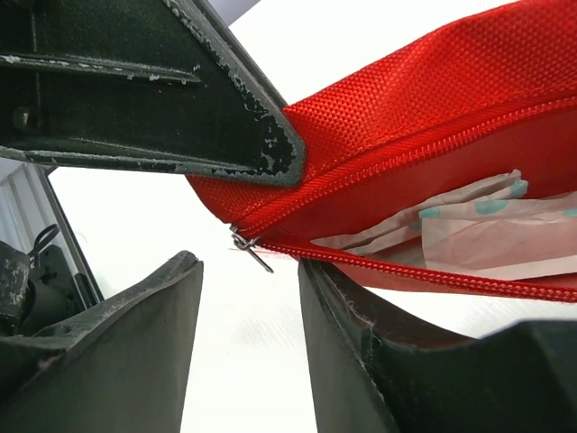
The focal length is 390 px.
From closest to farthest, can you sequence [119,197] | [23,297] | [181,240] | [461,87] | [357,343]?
[357,343], [461,87], [23,297], [181,240], [119,197]

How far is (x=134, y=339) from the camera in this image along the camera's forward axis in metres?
0.071

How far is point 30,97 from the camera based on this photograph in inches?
3.72

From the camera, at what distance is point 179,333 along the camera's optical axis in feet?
0.373

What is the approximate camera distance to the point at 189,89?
0.310 feet

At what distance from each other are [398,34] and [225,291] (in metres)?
0.381

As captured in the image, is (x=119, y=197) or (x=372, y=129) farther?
(x=119, y=197)

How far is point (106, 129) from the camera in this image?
9.9 cm

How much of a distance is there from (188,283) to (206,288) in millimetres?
298

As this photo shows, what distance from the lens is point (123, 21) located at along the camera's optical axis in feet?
0.293

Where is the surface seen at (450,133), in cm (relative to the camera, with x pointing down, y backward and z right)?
(-2.0, -9.6, 3.8)

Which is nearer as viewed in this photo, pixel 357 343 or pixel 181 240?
pixel 357 343

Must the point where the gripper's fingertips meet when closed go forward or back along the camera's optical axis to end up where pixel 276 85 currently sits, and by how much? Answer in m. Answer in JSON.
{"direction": "forward", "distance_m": 0.371}

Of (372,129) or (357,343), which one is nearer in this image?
(357,343)

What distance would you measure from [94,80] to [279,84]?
0.448 m

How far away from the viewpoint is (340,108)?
0.100 metres

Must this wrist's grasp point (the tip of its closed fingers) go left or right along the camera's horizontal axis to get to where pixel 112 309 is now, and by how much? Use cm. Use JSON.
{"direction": "left", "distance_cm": 2.5}

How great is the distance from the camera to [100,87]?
3.74 inches

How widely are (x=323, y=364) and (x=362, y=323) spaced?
1.26 inches

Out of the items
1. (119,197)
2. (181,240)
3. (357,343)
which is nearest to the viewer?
(357,343)

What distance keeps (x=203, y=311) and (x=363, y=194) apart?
1.076ft

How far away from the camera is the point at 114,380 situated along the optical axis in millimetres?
61

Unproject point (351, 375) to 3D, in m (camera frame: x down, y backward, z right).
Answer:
(0.031, -0.077, 0.012)

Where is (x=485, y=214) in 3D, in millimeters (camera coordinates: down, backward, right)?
(-1, -137, 66)

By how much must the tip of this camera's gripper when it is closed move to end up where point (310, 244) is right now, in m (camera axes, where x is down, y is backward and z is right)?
(-0.009, 0.024, 0.022)

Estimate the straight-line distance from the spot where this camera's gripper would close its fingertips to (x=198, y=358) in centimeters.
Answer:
27.7

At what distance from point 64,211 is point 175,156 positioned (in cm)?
51.3
